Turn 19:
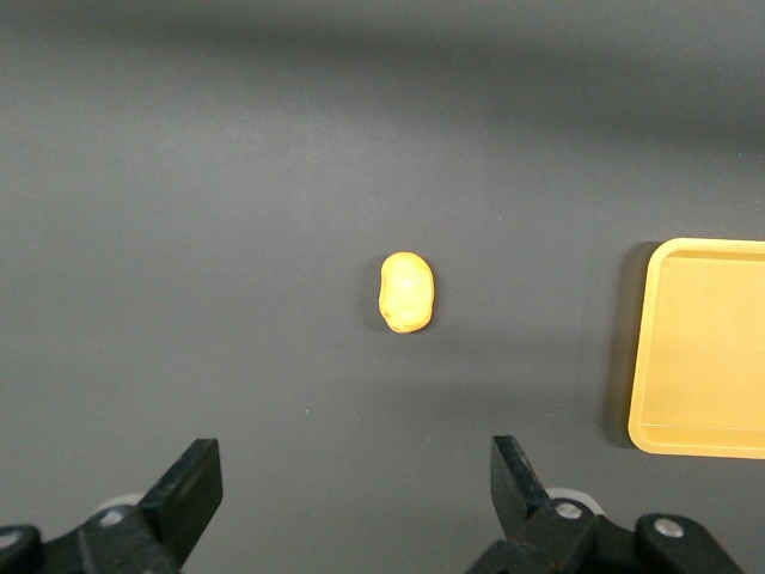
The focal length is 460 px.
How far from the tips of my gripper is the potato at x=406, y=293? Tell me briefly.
It measures 36.6 cm.
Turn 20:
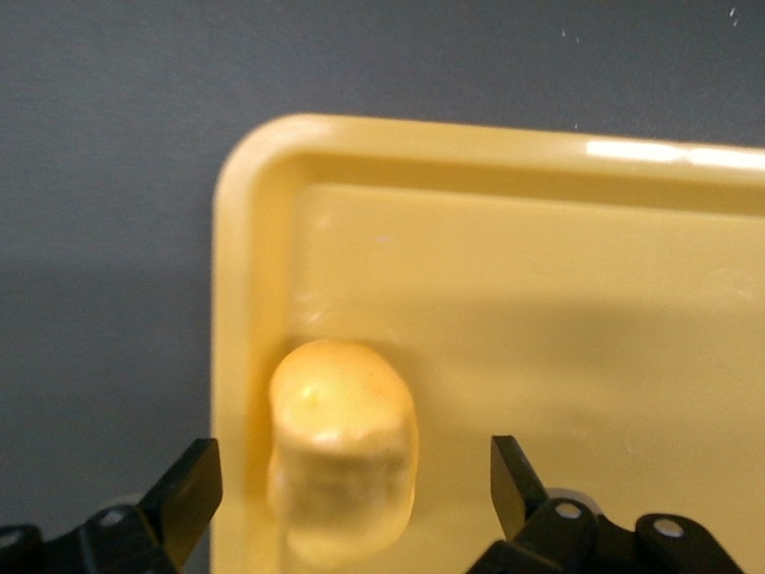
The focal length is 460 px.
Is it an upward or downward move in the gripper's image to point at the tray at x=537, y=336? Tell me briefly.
Camera frame says up.
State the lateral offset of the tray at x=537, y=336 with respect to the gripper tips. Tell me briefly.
It's 8.1 cm right.
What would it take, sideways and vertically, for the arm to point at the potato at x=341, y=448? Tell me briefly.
Move the gripper 0.6 cm left and 0.5 cm up.
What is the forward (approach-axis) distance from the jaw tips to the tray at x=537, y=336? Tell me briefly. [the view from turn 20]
5.5 cm from the fingertips.
